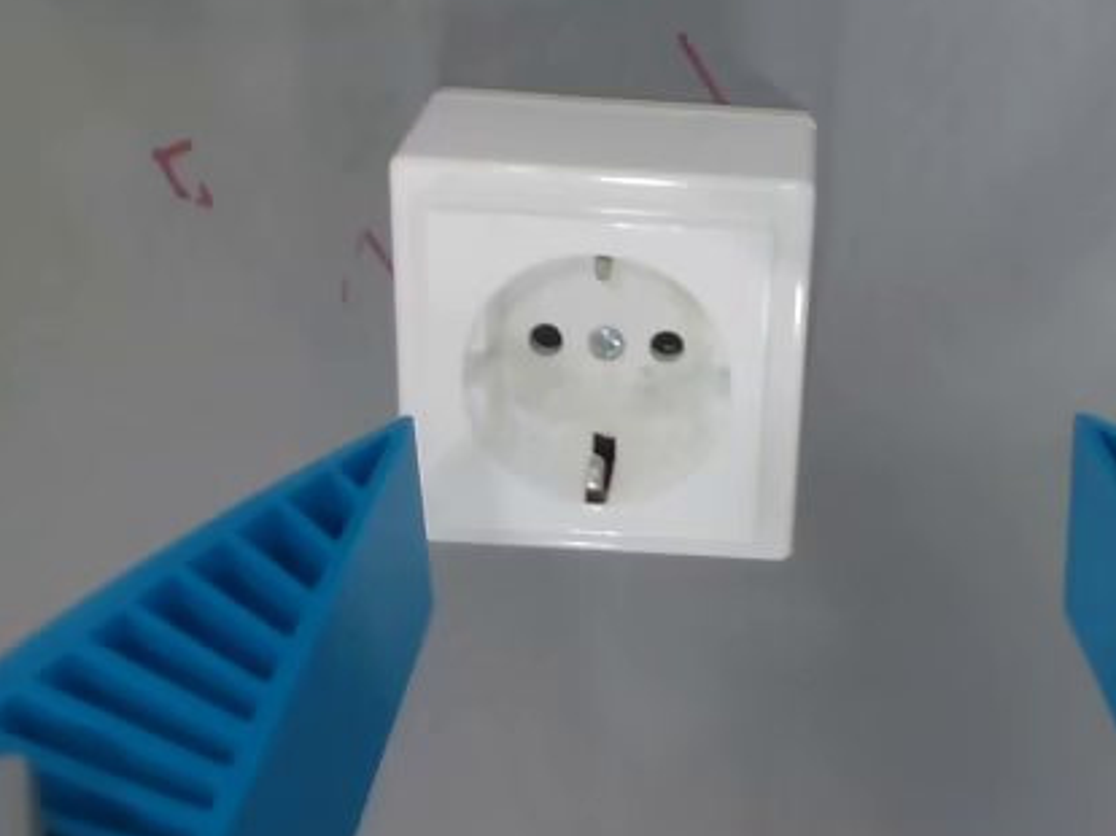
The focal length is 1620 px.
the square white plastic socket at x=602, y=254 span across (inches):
2.4
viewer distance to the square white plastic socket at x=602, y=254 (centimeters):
23.6
